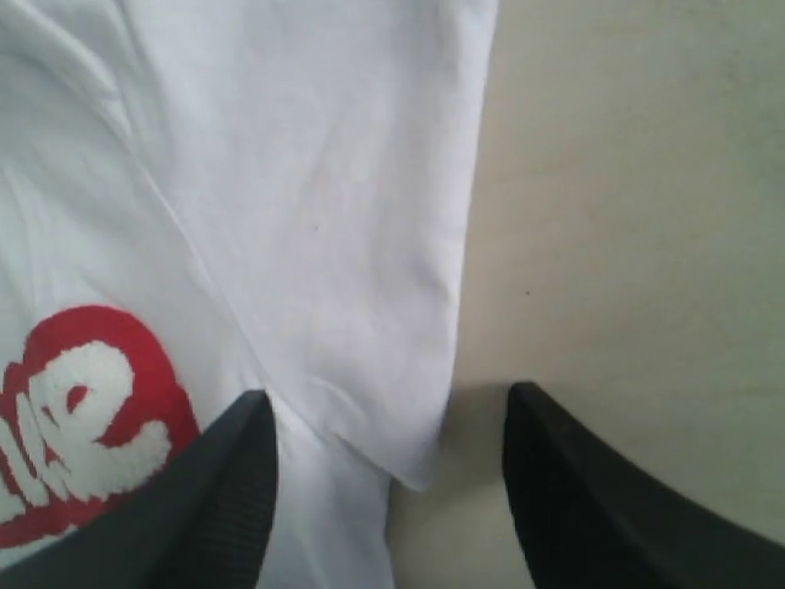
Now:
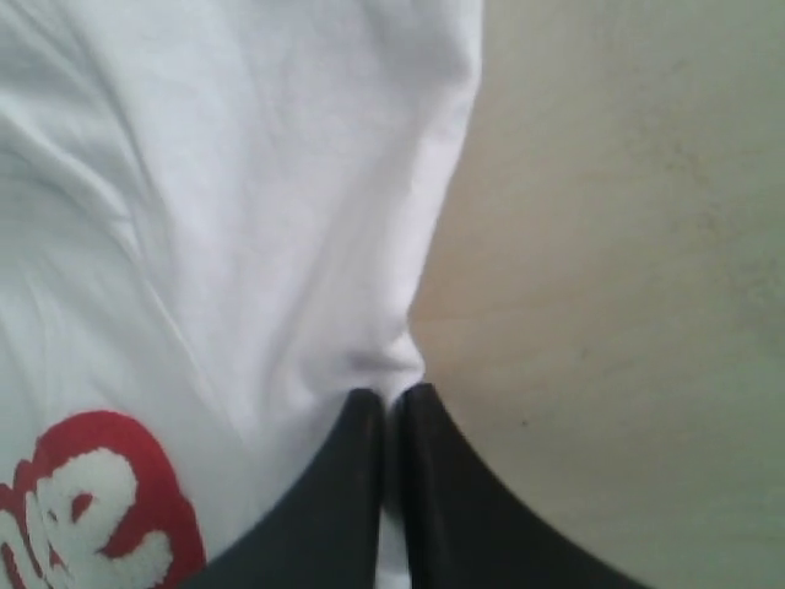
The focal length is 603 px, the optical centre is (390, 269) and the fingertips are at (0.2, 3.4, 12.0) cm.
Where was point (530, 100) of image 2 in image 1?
out of view
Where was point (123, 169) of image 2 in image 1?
[114, 38]
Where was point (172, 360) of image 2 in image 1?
[168, 246]
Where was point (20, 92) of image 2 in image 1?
out of view
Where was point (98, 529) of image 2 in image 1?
[95, 419]
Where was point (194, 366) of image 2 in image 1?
[191, 250]
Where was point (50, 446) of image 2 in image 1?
[41, 340]
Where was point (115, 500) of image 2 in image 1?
[112, 391]
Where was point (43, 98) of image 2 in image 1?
out of view
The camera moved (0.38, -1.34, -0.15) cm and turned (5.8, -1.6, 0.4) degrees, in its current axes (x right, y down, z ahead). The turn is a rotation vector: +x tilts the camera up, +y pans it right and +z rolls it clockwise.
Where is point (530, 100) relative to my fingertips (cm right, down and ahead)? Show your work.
Match in image 1: out of view, so can't triangulate
Estimated depth ≈ 10.5 cm
Right of the camera = (x - centre x) × depth / focal length = (530 - 390) × 10.5 / 603 = 2.4 cm
Down from the camera = (y - centre y) × depth / focal length = (100 - 269) × 10.5 / 603 = -2.9 cm
From the fingertips = (right, down, depth) - fingertips = (2.4, -2.9, 10.5) - (0.2, 3.4, 12.0) = (2.2, -6.3, -1.5) cm
Would closing now pinch that exact spot? no
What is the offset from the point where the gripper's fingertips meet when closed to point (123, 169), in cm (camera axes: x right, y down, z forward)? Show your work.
Match in image 1: (114, 38)
Lens distortion: small
With the camera's turn undone = (114, 38) rotated by (-5.8, 1.6, -0.4) degrees = (141, 110)
Shift in y = 110 - 169 = -59 px
Pixels from centre = 110 - 269 = -159 px
Depth = (focal length × move down - pixels from centre × move ahead) / shift = (603 × (-1.34) - (-159) × (-0.15)) / (-59) = (-808.02 - 23.85) / (-59) = -831.87 / (-59) = 14.1 cm
Right of the camera = (x - centre x) × depth / focal length = (123 - 390) × 14.1 / 603 = -6.2 cm
Down from the camera = (y - centre y) × depth / focal length = (169 - 269) × 14.1 / 603 = -2.3 cm
From the fingertips = (right, down, depth) - fingertips = (-6.2, -2.3, 14.1) - (0.2, 3.4, 12.0) = (-6.4, -5.7, 2.1) cm
Would closing now pinch that exact spot? no
